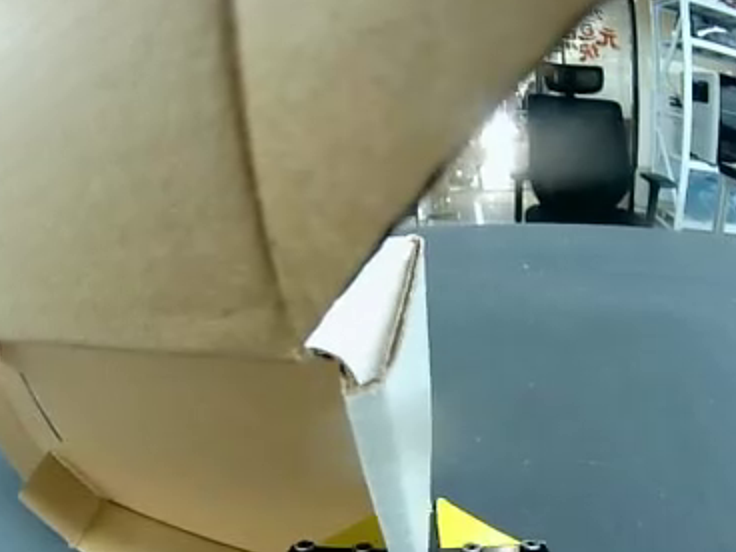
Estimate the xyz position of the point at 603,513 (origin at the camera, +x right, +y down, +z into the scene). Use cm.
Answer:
(9.8, 9.7, 13.6)

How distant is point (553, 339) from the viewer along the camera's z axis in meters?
0.263

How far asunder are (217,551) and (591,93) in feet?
6.854

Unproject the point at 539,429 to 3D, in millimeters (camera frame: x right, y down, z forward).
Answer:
(87, 76, 191)

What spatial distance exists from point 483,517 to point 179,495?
0.415 ft

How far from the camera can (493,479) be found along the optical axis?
169mm

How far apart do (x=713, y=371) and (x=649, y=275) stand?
5.95 inches

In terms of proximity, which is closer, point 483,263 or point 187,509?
point 187,509

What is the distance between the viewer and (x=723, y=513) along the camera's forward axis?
113mm

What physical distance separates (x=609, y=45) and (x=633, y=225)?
1.850 m

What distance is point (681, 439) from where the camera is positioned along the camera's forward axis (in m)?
0.160

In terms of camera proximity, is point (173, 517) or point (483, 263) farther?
point (483, 263)

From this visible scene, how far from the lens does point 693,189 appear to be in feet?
6.860

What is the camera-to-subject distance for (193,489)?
129 mm

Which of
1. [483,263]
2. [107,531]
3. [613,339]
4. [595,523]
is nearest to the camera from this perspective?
[595,523]

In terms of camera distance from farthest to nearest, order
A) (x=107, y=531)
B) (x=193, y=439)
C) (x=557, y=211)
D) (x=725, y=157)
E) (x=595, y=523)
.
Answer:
(x=725, y=157) → (x=557, y=211) → (x=107, y=531) → (x=595, y=523) → (x=193, y=439)

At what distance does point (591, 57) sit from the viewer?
239.9 centimetres

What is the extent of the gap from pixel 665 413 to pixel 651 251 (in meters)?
0.269

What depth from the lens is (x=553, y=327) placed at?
10.88 inches

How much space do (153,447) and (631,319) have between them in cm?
30.8

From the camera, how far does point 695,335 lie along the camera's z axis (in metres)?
0.238

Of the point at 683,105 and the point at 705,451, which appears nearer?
the point at 705,451

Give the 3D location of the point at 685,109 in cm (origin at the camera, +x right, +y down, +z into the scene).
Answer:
(184.6, -114.9, 190.3)
